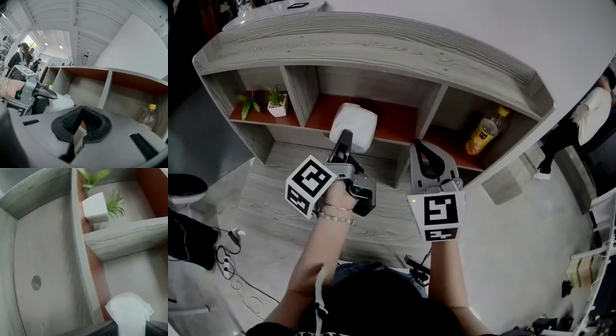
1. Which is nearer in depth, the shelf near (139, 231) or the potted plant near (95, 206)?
shelf
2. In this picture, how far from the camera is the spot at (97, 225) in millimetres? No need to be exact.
315
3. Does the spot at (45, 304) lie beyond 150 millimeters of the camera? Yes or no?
Yes
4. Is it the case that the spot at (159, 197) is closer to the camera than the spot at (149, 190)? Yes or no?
Yes
